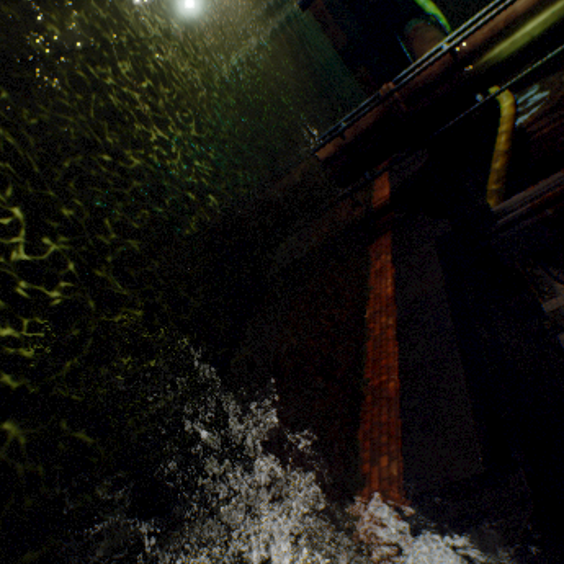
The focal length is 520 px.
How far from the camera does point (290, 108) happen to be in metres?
25.1

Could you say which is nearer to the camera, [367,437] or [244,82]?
[367,437]

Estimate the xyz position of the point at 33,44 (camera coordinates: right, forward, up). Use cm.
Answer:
(-574, 1182, 541)

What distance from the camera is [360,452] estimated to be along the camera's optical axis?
5517mm

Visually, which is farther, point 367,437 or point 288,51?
point 288,51

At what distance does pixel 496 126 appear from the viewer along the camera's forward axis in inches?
631

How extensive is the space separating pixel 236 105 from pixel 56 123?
12.1 metres

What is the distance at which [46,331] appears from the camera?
26.1ft

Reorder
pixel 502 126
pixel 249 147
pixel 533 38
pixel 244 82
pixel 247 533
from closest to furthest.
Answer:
1. pixel 247 533
2. pixel 533 38
3. pixel 502 126
4. pixel 249 147
5. pixel 244 82

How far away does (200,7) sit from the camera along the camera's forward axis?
23371mm

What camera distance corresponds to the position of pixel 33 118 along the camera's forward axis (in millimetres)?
10842

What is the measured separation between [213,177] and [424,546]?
1416cm

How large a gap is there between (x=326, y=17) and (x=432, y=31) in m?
8.30

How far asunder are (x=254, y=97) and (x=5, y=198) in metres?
16.9

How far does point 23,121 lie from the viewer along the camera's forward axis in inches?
414

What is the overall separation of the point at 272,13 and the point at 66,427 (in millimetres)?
21023

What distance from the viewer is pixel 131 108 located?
14.9 metres

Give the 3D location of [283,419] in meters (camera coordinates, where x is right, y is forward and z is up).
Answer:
(-0.01, 7.05, -1.88)

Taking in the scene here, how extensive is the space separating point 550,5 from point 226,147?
37.7 feet

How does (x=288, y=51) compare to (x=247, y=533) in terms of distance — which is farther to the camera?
(x=288, y=51)

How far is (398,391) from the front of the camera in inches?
237

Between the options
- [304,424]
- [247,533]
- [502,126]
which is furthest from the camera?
[502,126]

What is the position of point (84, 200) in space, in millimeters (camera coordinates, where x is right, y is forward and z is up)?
(-4250, 10850, 1731)
